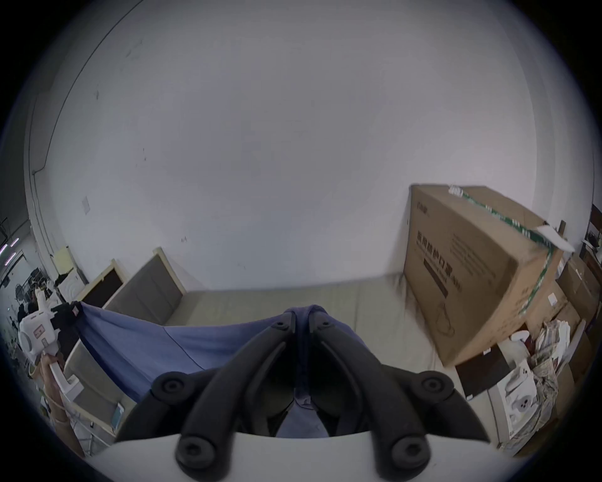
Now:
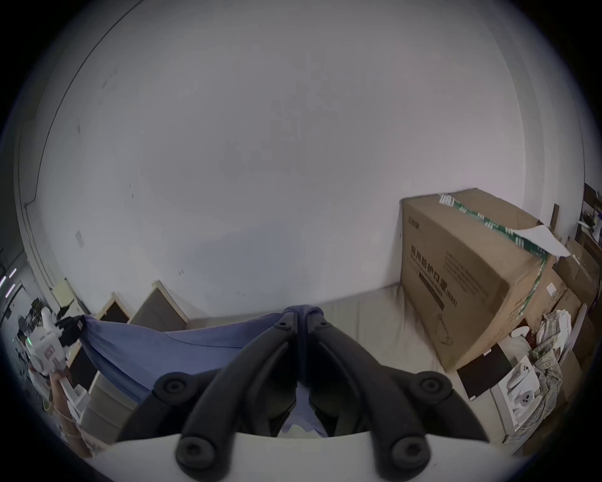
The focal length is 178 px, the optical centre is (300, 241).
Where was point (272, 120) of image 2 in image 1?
[292, 95]
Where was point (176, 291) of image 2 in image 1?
[176, 260]
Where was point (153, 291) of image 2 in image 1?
[153, 258]
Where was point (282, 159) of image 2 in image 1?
[298, 132]
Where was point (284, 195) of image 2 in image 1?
[296, 167]
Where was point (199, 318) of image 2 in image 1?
[197, 290]
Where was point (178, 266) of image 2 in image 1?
[182, 233]
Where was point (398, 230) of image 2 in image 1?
[406, 217]
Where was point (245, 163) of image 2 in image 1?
[262, 133]
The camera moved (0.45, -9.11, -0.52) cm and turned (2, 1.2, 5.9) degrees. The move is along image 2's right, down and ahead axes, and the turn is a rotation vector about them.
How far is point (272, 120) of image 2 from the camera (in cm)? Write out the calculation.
In image 1: (292, 95)
Lens distortion: too large to triangulate
Depth by eye ~ 58.3 cm
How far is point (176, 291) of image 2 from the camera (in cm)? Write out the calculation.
In image 1: (176, 260)
Lens distortion: too large to triangulate
Depth by eye ~ 98.7 cm
